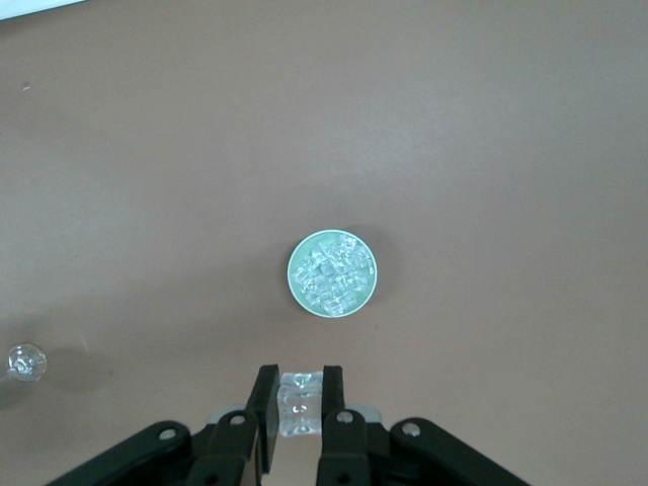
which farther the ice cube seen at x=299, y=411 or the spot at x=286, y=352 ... The spot at x=286, y=352
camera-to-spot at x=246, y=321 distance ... 65.1 centimetres
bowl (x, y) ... x=333, y=273
